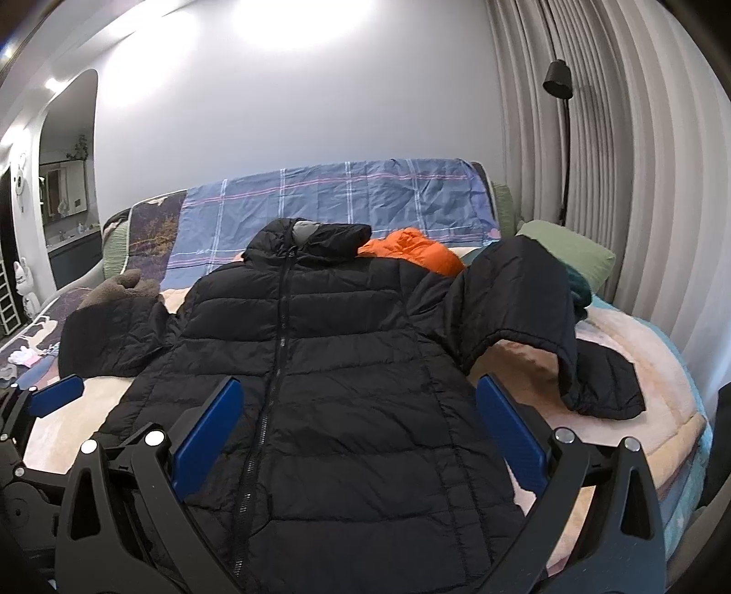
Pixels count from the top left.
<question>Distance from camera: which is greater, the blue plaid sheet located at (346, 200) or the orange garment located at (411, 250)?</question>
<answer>The blue plaid sheet.</answer>
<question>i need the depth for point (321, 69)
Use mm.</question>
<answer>1149 millimeters.</answer>
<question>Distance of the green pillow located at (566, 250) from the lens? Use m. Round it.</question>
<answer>0.84 meters.</answer>
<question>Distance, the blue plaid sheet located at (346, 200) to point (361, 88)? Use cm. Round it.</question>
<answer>67 centimeters.</answer>
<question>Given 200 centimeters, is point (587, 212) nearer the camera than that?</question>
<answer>Yes.</answer>
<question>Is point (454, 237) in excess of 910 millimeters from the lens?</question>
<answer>Yes.</answer>
